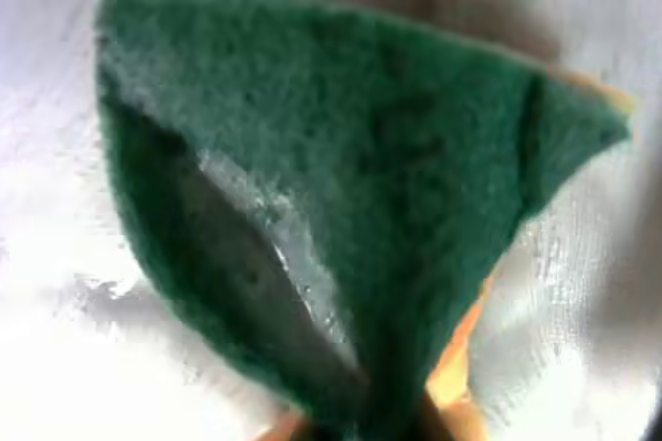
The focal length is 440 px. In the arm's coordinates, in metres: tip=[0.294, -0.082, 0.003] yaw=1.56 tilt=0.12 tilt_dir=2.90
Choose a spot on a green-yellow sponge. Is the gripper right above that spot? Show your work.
Green-yellow sponge: pixel (350, 201)
Going straight down, the gripper lands at: (372, 396)
Offset right in the image ~ -0.004 m
Offset up in the image ~ 0.043 m
Image right, in the arm's axes = (cos(yaw), sin(yaw)) = (cos(1.56), sin(1.56)) = (0.011, 1.000)
Image up, in the arm's axes = (-sin(yaw), cos(yaw)) = (-1.000, 0.011)
Move = offset right * image right + offset up * image up = -0.004 * (0.011, 1.000) + 0.043 * (-1.000, 0.011) = (-0.043, -0.004) m
New position = tip + move = (0.294, -0.082) + (-0.043, -0.004) = (0.251, -0.086) m
Distance to move = sqrt((-0.043)**2 + (-0.004)**2) = 0.043 m
Lined up (within 0.02 m)? 0.043 >= 0.02, so no
